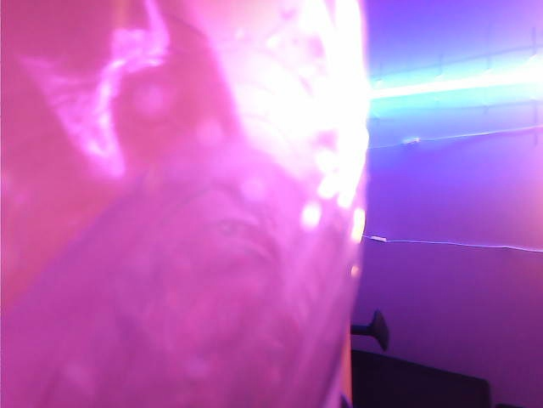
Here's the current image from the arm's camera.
measured distance point column 389, row 163 to point column 484, row 282 (meters): 0.6
measured distance point column 379, row 220 to point column 481, row 126 (meters): 0.5
measured distance point column 364, row 309 to point column 479, row 357 (meters): 0.5
point column 481, row 126 vs point column 364, row 309 nearer: point column 481, row 126
point column 479, row 357 z distance from camera (meters): 1.6
point column 465, row 142 camera range (meters): 1.5
point column 484, row 282 distance to camera (meters): 1.5
point column 389, row 163 depth estimate (meters): 1.6
